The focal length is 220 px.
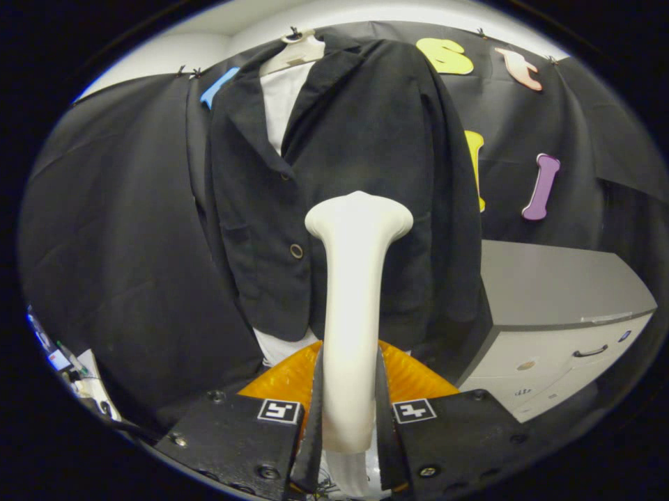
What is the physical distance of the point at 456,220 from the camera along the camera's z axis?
0.254m

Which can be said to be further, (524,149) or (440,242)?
(524,149)

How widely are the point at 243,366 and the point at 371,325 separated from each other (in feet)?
4.677

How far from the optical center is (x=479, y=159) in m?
0.531

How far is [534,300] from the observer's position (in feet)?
0.673

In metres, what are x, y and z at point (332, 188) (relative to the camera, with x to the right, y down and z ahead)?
(-0.003, -0.085, 0.261)

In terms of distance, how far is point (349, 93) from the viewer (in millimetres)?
215

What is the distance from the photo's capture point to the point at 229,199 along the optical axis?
333 mm

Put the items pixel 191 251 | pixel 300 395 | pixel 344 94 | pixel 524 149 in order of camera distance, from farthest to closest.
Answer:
pixel 191 251 → pixel 524 149 → pixel 344 94 → pixel 300 395

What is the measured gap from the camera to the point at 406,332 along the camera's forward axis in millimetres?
288

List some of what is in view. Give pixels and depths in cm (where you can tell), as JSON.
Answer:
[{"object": "white garment steamer", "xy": [353, 292], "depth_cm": 12.5}, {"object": "black jacket", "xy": [346, 174], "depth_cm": 25.0}, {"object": "pale hanger", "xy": [294, 52]}, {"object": "white shirt", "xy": [280, 104], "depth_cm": 25.3}, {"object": "grey cabinet", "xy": [548, 306]}]

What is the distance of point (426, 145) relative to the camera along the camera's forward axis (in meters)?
0.222

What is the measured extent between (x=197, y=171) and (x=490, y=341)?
114.4 centimetres

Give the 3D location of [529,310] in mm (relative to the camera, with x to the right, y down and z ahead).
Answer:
(247, 89, 194)

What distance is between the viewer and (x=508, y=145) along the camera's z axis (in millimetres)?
467

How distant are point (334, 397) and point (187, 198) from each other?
3.443 ft

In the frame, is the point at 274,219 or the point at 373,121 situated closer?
the point at 373,121

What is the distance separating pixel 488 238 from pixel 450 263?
521 millimetres
